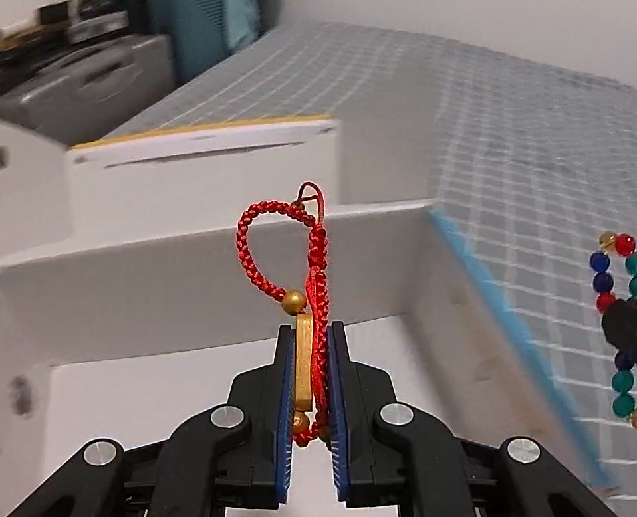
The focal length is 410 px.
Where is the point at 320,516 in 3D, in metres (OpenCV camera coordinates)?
(0.002, 0.170, 0.230)

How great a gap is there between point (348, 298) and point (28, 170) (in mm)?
318

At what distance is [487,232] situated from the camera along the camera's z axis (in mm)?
472

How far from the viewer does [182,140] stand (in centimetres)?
45.0

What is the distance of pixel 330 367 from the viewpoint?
10.2 cm

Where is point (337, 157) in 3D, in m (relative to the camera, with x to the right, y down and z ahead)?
(0.024, -0.126, 0.498)

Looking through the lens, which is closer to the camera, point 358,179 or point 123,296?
point 123,296

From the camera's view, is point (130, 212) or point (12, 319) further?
point (130, 212)

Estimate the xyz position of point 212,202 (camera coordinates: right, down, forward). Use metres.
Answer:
(-0.125, -0.066, 0.467)

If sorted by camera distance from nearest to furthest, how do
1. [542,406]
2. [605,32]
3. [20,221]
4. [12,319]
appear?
[542,406], [12,319], [20,221], [605,32]

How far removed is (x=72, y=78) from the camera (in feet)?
2.03

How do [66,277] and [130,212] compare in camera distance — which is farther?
[130,212]

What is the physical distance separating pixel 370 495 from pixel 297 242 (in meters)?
0.22

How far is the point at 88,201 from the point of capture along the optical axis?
0.43 metres

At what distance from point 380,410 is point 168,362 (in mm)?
278

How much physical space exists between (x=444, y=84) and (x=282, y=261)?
2.648 ft

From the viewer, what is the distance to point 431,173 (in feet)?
0.96

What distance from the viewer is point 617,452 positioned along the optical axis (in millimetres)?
248

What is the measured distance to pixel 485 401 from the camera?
0.24 meters

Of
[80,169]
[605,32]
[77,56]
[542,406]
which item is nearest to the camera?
[542,406]

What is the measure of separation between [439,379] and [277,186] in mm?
293

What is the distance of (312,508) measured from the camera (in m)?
0.23

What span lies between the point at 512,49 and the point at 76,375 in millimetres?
1296
